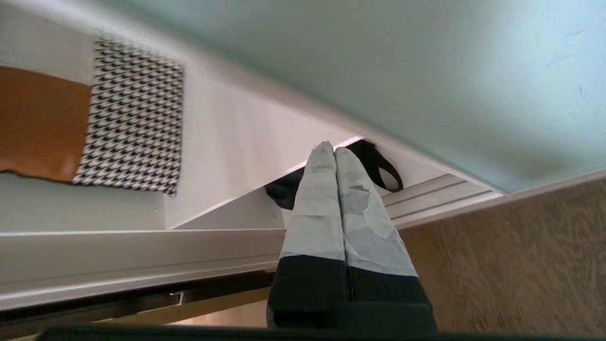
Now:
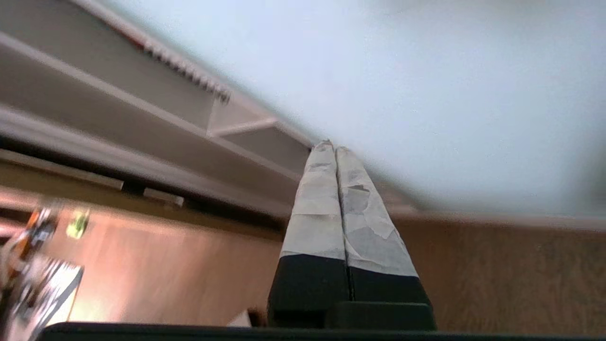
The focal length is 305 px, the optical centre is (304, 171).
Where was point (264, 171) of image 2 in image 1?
[238, 238]
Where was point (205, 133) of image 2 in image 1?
[164, 231]
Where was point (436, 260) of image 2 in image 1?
[425, 265]
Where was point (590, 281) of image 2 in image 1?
[560, 240]
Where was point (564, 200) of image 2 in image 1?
[503, 185]
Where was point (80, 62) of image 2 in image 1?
[13, 222]
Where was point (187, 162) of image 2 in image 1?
[157, 266]
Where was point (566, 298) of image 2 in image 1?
[547, 263]
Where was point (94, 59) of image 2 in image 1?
[27, 213]
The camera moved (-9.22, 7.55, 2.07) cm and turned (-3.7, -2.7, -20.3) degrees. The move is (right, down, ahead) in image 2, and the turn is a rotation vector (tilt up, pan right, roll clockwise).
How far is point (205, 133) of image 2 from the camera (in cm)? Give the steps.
Match in image 1: (164, 231)
Lens distortion: small
With the camera's turn undone = (164, 231) rotated by (3.7, 2.7, 20.3) degrees = (173, 162)
Shift in x = 173 - 205 = -32 px
Pixels from centre = 173 - 304 = -131 px
Depth = (focal length × move right - pixels from centre × move ahead) / shift = (305 × (-9.22) - (-131) × 2.07) / (-32) = (-2812.1 - (-271.17)) / (-32) = -2540.93 / (-32) = 79.4 cm
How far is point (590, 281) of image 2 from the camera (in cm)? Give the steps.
Match in image 1: (560, 240)
Lens distortion: small
With the camera's turn undone = (560, 240) rotated by (3.7, 2.7, 20.3) degrees = (541, 310)
Shift in x = 541 - 590 = -49 px
Pixels from centre = 541 - 304 = 237 px
Depth = (focal length × move right - pixels from centre × move ahead) / shift = (305 × (-9.22) - 237 × 2.07) / (-49) = (-2812.1 - 490.59) / (-49) = -3302.69 / (-49) = 67.4 cm
